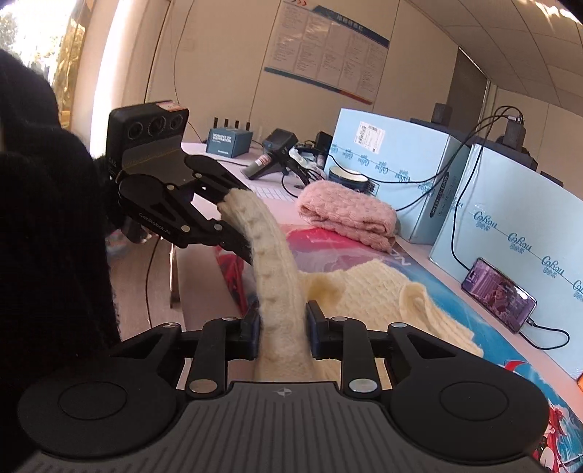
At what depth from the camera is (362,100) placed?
229.4cm

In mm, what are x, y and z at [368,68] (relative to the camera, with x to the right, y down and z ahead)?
(819, -1661, 2136)

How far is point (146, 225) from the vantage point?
202 millimetres

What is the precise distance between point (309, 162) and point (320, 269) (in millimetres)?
636

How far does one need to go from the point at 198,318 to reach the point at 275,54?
2235 millimetres

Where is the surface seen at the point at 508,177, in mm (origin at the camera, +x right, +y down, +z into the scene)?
(431, -124, 375)

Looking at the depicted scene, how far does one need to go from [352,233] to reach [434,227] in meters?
0.265

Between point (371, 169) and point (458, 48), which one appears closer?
point (371, 169)

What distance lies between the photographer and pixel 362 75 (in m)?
2.152

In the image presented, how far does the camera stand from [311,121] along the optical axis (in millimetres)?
2242

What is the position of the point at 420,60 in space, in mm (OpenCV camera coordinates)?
(1519, -2009, 2223)

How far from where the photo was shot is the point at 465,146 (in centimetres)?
50.8

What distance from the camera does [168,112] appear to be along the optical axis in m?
0.226

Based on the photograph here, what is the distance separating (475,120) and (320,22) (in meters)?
2.692

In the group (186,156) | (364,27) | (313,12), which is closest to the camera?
(186,156)

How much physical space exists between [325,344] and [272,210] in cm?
48.5

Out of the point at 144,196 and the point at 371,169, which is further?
the point at 371,169

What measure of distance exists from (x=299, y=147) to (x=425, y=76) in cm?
252.4

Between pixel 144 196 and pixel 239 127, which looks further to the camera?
pixel 239 127

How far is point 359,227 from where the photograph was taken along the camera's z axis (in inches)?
19.71

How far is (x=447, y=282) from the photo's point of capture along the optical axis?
1.549 ft

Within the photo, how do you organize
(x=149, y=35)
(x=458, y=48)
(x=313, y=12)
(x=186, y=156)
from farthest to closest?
1. (x=458, y=48)
2. (x=313, y=12)
3. (x=149, y=35)
4. (x=186, y=156)

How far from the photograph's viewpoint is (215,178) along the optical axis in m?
0.273
